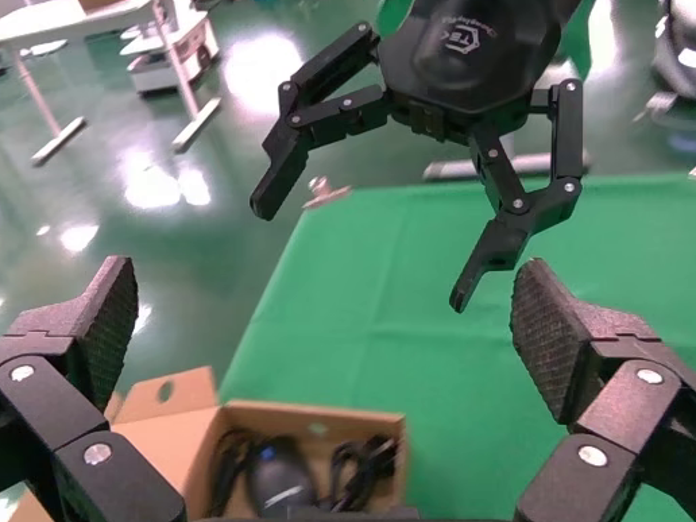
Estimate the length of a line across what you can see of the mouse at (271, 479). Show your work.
Actual size ≈ 5.6 cm
Opposite edges: (248, 488), (307, 466)
Size in pixels = √((307 − 248)² + (488 − 466)²) = 63 px
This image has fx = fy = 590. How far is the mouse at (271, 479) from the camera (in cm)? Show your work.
Depth = focal length × actual size / size in pixels = 590 × 5.6 / 63 = 52.4 cm
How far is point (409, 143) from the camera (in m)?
2.38
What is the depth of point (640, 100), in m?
2.14
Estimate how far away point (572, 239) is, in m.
0.69
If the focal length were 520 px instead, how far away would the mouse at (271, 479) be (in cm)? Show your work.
Depth = focal length × actual size / size in pixels = 520 × 5.6 / 63 = 46.2 cm
